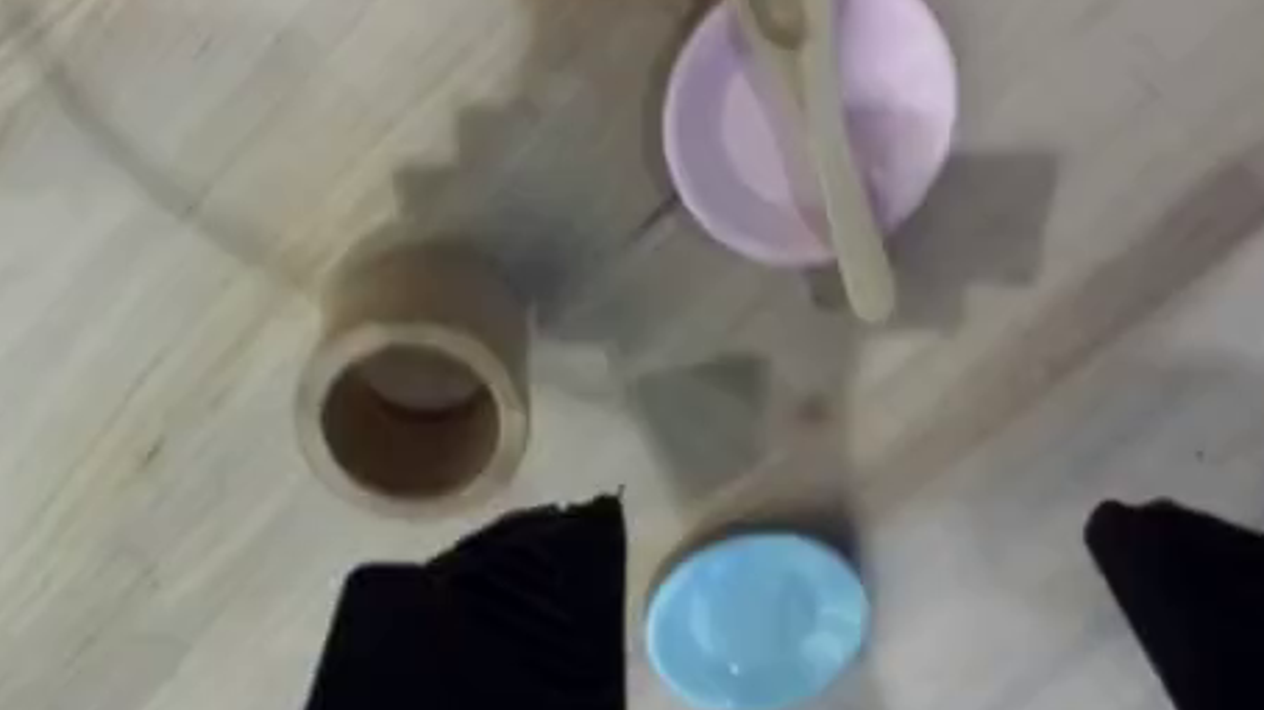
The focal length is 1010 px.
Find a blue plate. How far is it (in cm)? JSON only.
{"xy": [758, 605], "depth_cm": 35.9}
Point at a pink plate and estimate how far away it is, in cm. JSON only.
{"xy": [739, 171], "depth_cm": 28.2}
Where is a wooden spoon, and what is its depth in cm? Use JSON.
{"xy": [789, 9], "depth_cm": 25.7}
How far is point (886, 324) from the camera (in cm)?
31.5
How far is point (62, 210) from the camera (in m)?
0.27
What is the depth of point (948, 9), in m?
0.27
